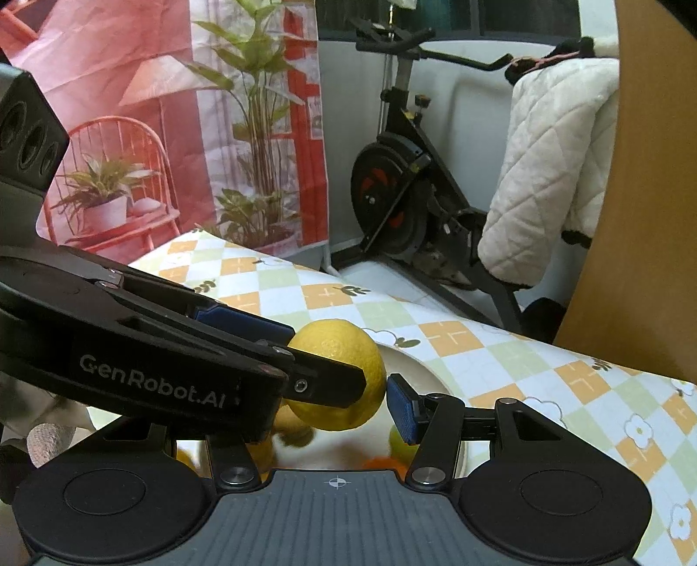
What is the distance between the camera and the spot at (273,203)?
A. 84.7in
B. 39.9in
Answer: B.
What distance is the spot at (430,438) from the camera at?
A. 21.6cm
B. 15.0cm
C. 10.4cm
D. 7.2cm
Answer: D.
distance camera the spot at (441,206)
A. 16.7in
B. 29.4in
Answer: B.
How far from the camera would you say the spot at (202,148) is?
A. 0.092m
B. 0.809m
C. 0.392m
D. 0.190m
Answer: B.
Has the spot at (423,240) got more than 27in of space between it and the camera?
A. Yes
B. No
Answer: A.
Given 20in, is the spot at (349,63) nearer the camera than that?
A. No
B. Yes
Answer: A.
